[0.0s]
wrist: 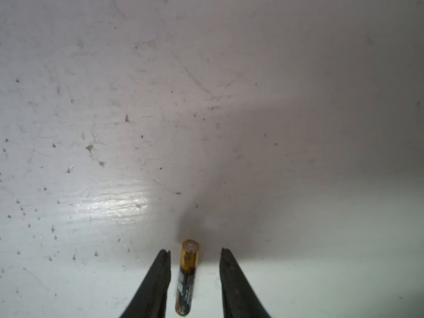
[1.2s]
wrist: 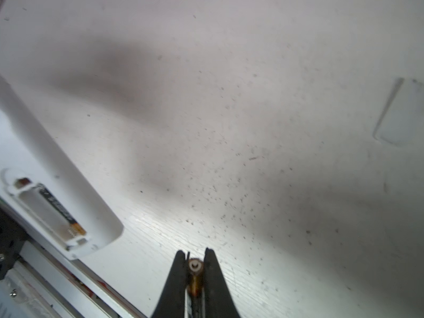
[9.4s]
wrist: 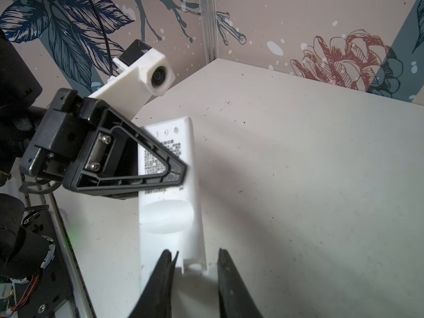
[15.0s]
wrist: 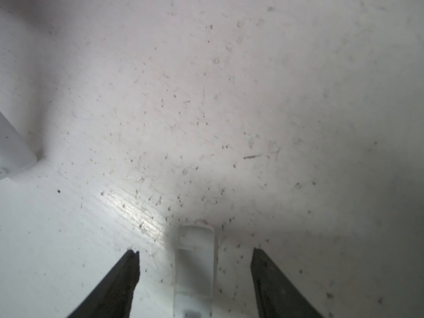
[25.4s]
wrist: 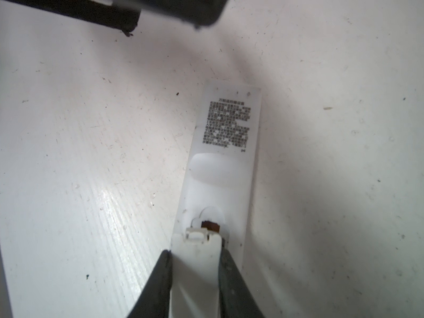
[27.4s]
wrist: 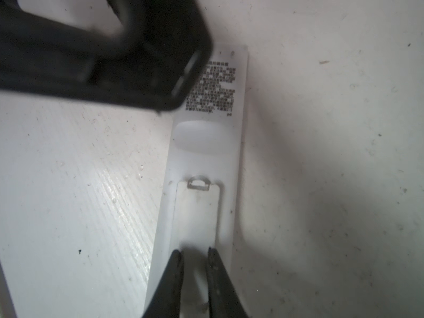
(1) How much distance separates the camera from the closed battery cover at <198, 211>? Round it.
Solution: ~0.10 m.
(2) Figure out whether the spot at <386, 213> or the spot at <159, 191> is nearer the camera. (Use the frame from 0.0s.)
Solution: The spot at <159, 191>.
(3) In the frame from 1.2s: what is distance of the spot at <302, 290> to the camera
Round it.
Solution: ~0.18 m.
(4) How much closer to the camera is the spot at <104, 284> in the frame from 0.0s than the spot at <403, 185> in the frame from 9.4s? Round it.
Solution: 0.22 m.
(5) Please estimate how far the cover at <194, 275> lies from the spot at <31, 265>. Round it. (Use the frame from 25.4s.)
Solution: ~0.12 m.
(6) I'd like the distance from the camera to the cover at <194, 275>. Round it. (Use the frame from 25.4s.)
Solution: ~0.09 m.
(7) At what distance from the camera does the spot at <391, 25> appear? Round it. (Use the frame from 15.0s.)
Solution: ~0.12 m.
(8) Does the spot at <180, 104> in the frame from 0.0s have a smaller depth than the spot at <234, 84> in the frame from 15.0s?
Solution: Yep.
